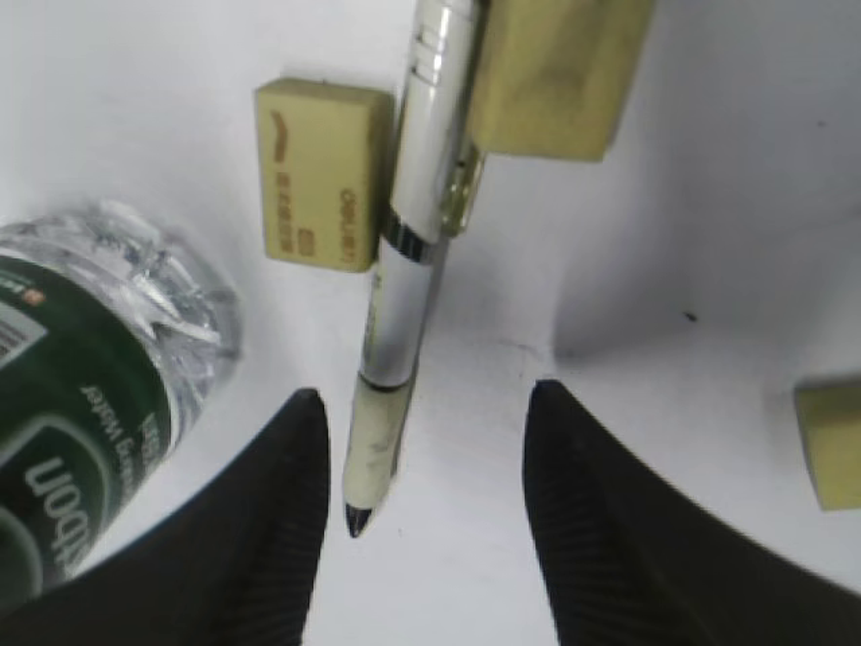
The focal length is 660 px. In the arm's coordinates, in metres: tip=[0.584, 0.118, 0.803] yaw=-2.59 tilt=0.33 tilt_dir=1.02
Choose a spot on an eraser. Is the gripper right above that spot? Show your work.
Eraser: pixel (324, 133)
Going straight down, the gripper lands at: (460, 353)
Error right in the image ≈ -0.023 m
Error up in the image ≈ 0.049 m
Image right, in the arm's axes = (cos(yaw), sin(yaw)) = (cos(-2.59), sin(-2.59)) = (-0.852, -0.524)
Image up, in the arm's axes = (-sin(yaw), cos(yaw)) = (0.524, -0.852)
Move = error right * image right + error up * image up = -0.023 * (-0.852, -0.524) + 0.049 * (0.524, -0.852) = (0.045, -0.030) m
Target = tip + move = (0.584, 0.118) + (0.045, -0.030) = (0.629, 0.088) m
Distance to move = sqrt(0.045^2 + (-0.030)^2) = 0.054 m
Lined up (within 0.02 m)? 0.054 >= 0.02, so no
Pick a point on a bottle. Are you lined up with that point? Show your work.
Bottle: pixel (121, 323)
Going straight down, the gripper lands at: (460, 353)
Error right in the image ≈ -0.057 m
Error up in the image ≈ 0.015 m
Image right, in the arm's axes = (cos(yaw), sin(yaw)) = (cos(-2.59), sin(-2.59)) = (-0.852, -0.524)
Image up, in the arm's axes = (-sin(yaw), cos(yaw)) = (0.524, -0.852)
Move = error right * image right + error up * image up = -0.057 * (-0.852, -0.524) + 0.015 * (0.524, -0.852) = (0.056, 0.017) m
Target = tip + move = (0.584, 0.118) + (0.056, 0.017) = (0.640, 0.135) m
Distance to move = sqrt(0.056^2 + 0.017^2) = 0.059 m
Lined up (within 0.02 m)? 0.059 >= 0.02, so no
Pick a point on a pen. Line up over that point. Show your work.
Pen: pixel (447, 23)
Going straight down, the gripper lands at: (460, 353)
Error right in the image ≈ -0.002 m
Error up in the image ≈ 0.067 m
Image right, in the arm's axes = (cos(yaw), sin(yaw)) = (cos(-2.59), sin(-2.59)) = (-0.852, -0.524)
Image up, in the arm's axes = (-sin(yaw), cos(yaw)) = (0.524, -0.852)
Move = error right * image right + error up * image up = -0.002 * (-0.852, -0.524) + 0.067 * (0.524, -0.852) = (0.037, -0.056) m
Target = tip + move = (0.584, 0.118) + (0.037, -0.056) = (0.621, 0.062) m
Distance to move = sqrt(0.037^2 + (-0.056)^2) = 0.067 m
Lined up already (within 0.02 m)? 0.067 >= 0.02, so no
